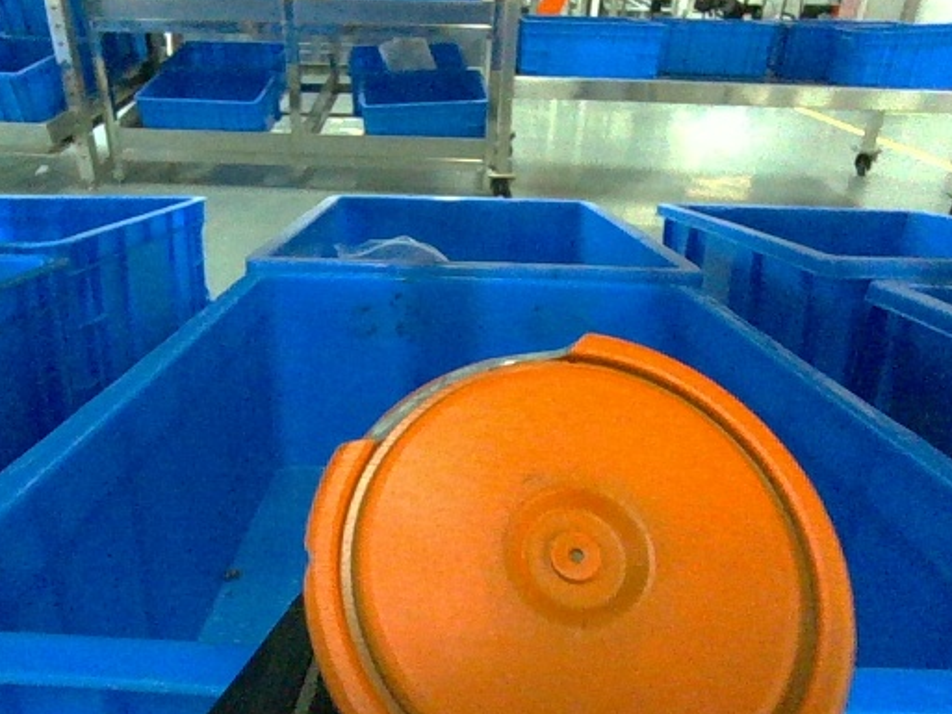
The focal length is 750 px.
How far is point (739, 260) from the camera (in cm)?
73.6
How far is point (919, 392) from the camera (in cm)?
50.0
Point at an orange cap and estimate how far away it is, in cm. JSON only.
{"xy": [581, 629], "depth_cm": 6.3}
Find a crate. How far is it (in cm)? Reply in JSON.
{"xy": [793, 267], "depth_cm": 62.1}
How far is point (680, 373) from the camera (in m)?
0.070
